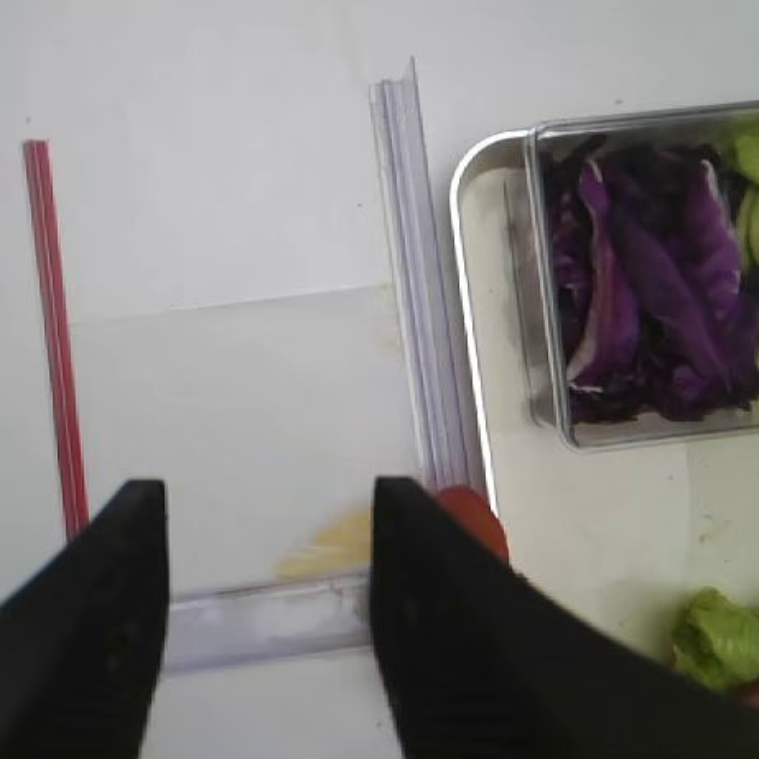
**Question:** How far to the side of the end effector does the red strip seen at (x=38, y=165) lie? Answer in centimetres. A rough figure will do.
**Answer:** left: 10 centimetres

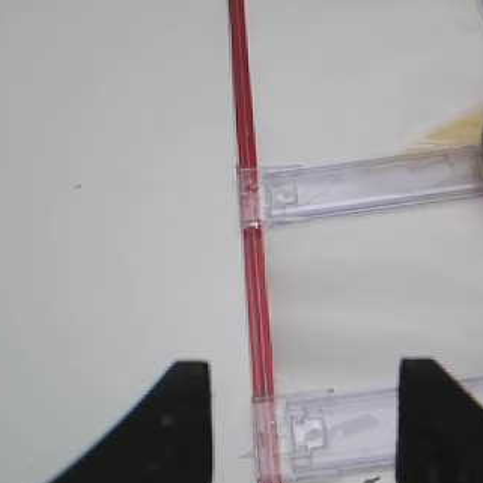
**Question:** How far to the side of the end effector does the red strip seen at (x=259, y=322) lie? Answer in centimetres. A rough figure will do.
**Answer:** left: 2 centimetres

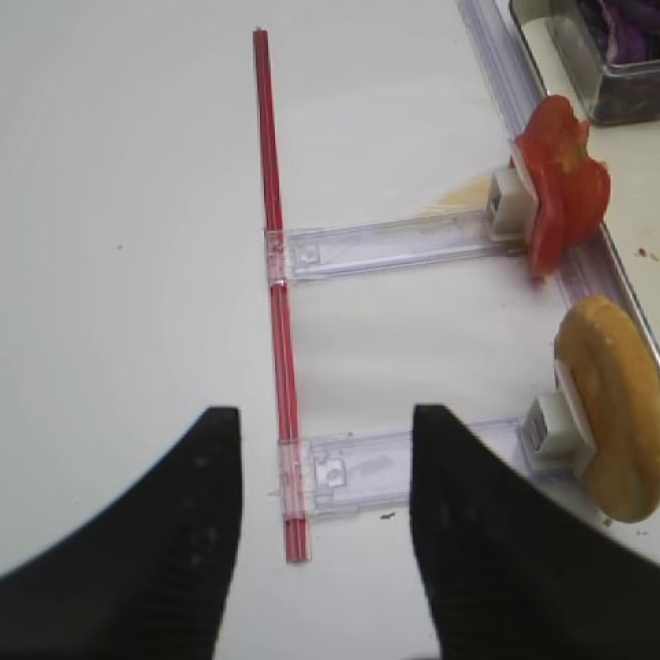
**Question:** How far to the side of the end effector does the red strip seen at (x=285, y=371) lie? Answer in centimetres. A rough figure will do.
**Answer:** left: 2 centimetres

